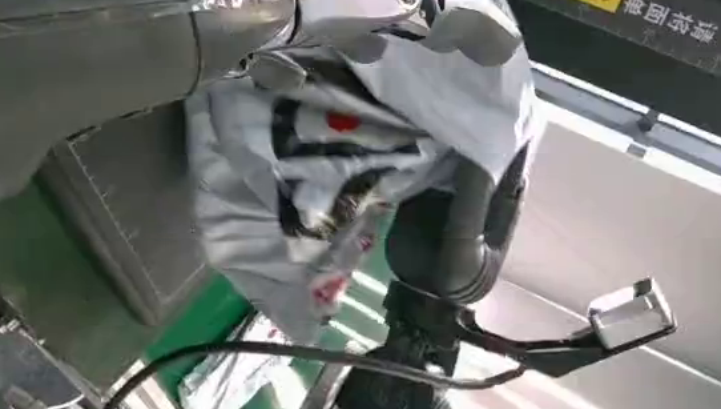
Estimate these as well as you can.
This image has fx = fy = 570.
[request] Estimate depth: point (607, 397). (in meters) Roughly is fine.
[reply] It's about 3.29 m away.
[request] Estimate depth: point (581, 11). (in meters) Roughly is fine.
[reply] It's about 0.39 m away.
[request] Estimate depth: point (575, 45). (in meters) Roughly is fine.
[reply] It's about 0.41 m away.
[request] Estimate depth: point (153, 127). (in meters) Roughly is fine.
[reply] It's about 0.35 m away.
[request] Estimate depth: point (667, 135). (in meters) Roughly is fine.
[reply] It's about 2.72 m away.
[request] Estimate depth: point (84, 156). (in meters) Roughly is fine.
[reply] It's about 0.31 m away.
